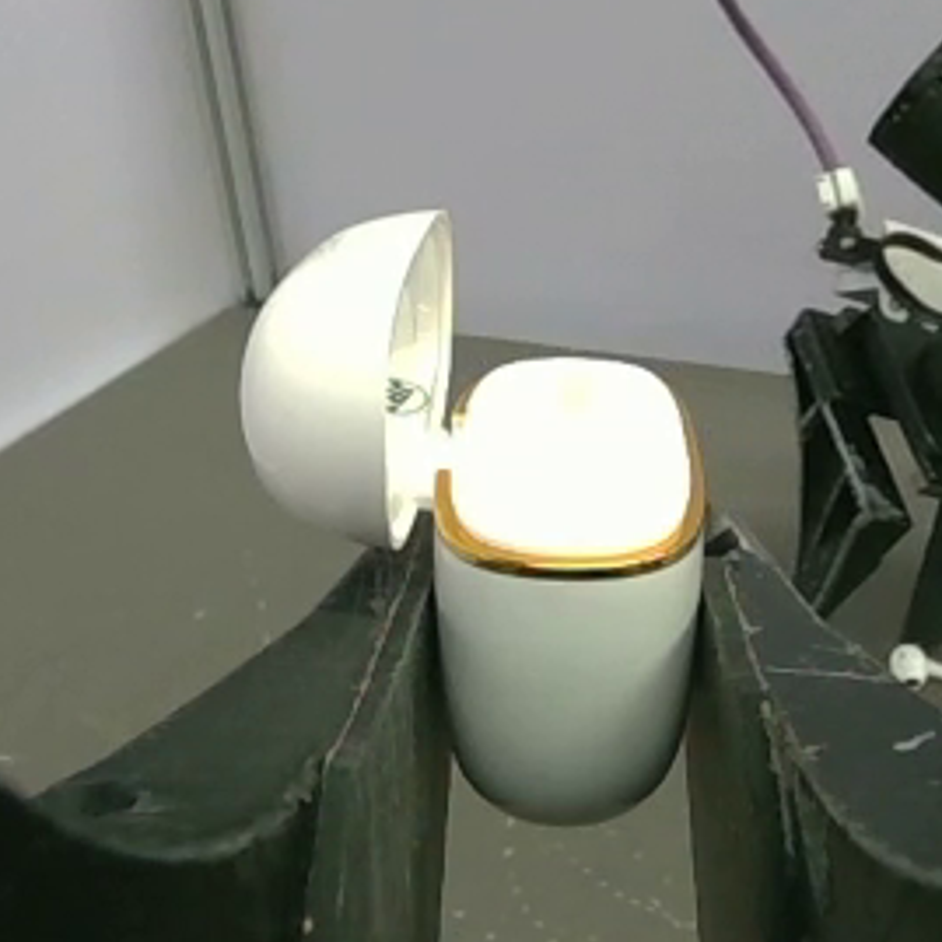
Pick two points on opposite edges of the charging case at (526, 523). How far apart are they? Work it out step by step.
Actual span ≈ 5.7 cm
Endpoints: (329, 240), (678, 740)
Span in the image = sqrt((678 - 329)^2 + (740 - 240)^2) = 610 px
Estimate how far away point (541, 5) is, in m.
0.855
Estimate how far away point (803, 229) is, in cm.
83.8
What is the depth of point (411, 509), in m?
0.133
